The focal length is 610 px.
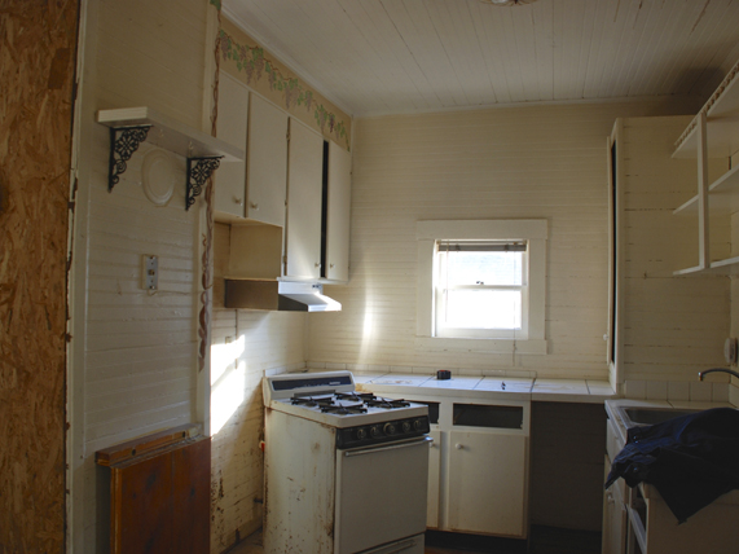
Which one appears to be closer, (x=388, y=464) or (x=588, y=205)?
(x=388, y=464)

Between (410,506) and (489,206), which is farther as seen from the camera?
(489,206)

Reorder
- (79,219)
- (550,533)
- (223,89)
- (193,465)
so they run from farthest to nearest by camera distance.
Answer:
(550,533)
(223,89)
(193,465)
(79,219)

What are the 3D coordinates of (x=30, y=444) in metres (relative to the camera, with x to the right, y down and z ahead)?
(-1.04, 0.51, 1.84)

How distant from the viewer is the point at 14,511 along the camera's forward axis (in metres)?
1.85

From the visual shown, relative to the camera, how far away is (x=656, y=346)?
3.55m

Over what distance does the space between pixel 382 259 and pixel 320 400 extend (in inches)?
58.3

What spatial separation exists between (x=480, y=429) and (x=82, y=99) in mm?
2881

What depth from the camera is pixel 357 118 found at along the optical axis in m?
4.70

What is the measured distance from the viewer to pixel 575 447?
13.7 ft

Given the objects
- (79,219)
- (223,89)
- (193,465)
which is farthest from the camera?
(223,89)

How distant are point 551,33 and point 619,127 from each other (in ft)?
2.53

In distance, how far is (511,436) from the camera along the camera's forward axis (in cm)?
368

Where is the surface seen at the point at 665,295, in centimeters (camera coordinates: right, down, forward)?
(172, 11, 355)

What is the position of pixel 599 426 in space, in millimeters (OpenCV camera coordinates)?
(1566, 1016, 4144)

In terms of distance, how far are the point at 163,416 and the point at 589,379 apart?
3.01 meters

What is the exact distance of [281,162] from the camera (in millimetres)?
3531

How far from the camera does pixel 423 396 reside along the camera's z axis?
386 centimetres

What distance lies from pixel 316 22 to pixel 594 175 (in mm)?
2253

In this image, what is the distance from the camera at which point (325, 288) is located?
183 inches

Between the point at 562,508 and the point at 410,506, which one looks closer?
the point at 410,506

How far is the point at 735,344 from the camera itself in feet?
10.9

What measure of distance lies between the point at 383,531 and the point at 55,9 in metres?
2.68
